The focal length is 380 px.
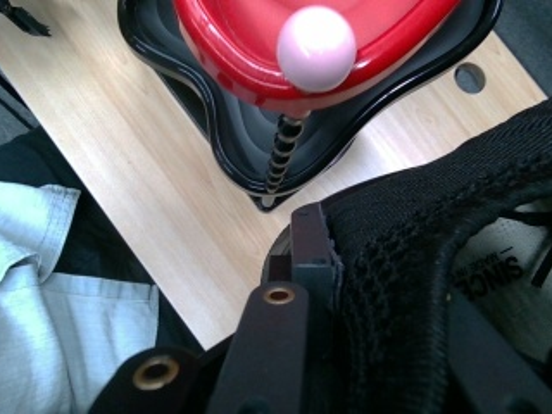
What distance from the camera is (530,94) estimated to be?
52.5 centimetres

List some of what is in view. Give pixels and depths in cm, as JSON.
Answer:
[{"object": "pink ball", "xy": [316, 47], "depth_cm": 13.7}]

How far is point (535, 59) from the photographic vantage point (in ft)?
4.168

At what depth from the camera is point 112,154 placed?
0.476 metres

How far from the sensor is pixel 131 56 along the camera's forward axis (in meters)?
0.500

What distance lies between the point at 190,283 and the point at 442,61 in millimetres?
359

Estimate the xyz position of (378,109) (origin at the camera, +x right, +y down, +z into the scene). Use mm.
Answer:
(96, -91, 342)

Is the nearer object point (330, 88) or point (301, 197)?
point (330, 88)

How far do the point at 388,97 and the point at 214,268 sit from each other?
0.911 ft

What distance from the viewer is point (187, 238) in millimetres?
464

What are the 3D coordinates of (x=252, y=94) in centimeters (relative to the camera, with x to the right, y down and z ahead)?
(-1.0, -5.2, 17.2)

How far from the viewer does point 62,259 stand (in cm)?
50.3

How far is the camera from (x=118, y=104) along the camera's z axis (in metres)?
0.487

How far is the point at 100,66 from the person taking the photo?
1.623ft

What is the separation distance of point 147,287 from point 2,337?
16.7 centimetres

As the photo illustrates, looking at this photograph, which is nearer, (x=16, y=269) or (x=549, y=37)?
(x=16, y=269)

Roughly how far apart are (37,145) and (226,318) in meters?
0.371

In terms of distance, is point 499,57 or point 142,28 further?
point 499,57
